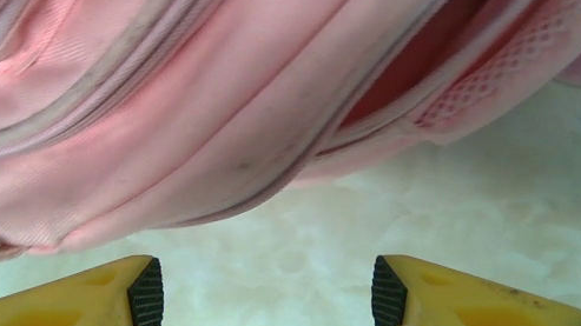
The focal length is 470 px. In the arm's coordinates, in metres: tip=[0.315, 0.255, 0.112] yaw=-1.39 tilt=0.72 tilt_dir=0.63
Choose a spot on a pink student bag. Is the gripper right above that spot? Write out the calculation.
Pink student bag: pixel (80, 74)
Where the gripper would land: (355, 234)
Error right in the picture ≈ -0.047 m
Error up in the picture ≈ 0.046 m
Picture right, in the arm's axes = (cos(yaw), sin(yaw)) = (cos(-1.39), sin(-1.39)) = (0.180, -0.984)
Picture up, in the arm's axes = (-sin(yaw), cos(yaw)) = (0.984, 0.180)
Move = error right * picture right + error up * picture up = -0.047 * (0.180, -0.984) + 0.046 * (0.984, 0.180) = (0.037, 0.055) m
New position = tip + move = (0.315, 0.255) + (0.037, 0.055) = (0.352, 0.310) m
Distance to move = sqrt(0.037^2 + 0.055^2) = 0.066 m
Lined up (within 0.02 m)? 0.066 >= 0.02, so no
